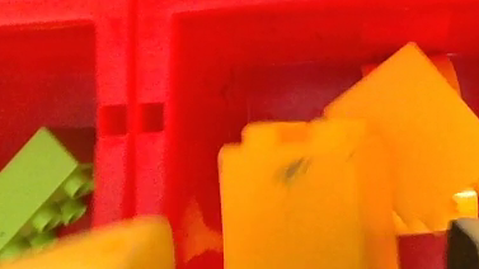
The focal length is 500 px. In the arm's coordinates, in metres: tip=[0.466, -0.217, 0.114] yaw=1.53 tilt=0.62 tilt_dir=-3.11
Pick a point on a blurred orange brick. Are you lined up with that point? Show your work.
Blurred orange brick: pixel (299, 227)
Going straight down, the gripper lands at: (309, 233)
Error right in the picture ~ -0.003 m
Error up in the picture ~ 0.002 m
Picture right, in the arm's axes = (cos(yaw), sin(yaw)) = (cos(1.53), sin(1.53)) = (0.041, 0.999)
Picture up, in the arm's axes = (-sin(yaw), cos(yaw)) = (-0.999, 0.041)
Move = error right * picture right + error up * picture up = -0.003 * (0.041, 0.999) + 0.002 * (-0.999, 0.041) = (-0.002, -0.003) m
Goal = tip + move = (0.466, -0.217) + (-0.002, -0.003) = (0.464, -0.220) m
Distance to move = sqrt((-0.002)**2 + (-0.003)**2) = 0.004 m
Lined up (within 0.02 m)? 0.004 < 0.02, so yes
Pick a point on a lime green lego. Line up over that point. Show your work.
Lime green lego: pixel (1, 206)
Going straight down, the gripper lands at: (309, 233)
Error right in the picture ~ -0.107 m
Error up in the picture ~ 0.001 m
Picture right, in the arm's axes = (cos(yaw), sin(yaw)) = (cos(1.53), sin(1.53)) = (0.041, 0.999)
Picture up, in the arm's axes = (-sin(yaw), cos(yaw)) = (-0.999, 0.041)
Move = error right * picture right + error up * picture up = -0.107 * (0.041, 0.999) + 0.001 * (-0.999, 0.041) = (-0.005, -0.107) m
Goal = tip + move = (0.466, -0.217) + (-0.005, -0.107) = (0.461, -0.324) m
Distance to move = sqrt((-0.005)**2 + (-0.107)**2) = 0.107 m
Already lined up (within 0.02 m)? 0.107 >= 0.02, so no
